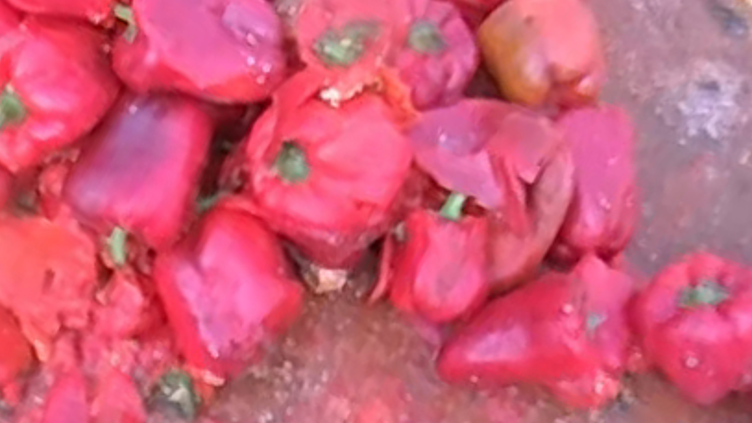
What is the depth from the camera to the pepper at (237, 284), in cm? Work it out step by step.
Edge pixels: (173, 339), (281, 243)
Real span across the view ≈ 9.5 cm
Span in pixels = √((281 - 173)² + (339 - 243)²) = 144 px
Focal length ≈ 1180 px
Depth = focal length · real span / span in pixels = 1180 · 9.5 / 144 = 77.8 cm
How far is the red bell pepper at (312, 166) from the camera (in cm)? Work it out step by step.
Edge pixels: (323, 68), (323, 268)
Real span across the view ≈ 12.4 cm
Span in pixels = 268 - 68 = 200 px
Depth = focal length · real span / span in pixels = 1180 · 12.4 / 200 = 73.2 cm
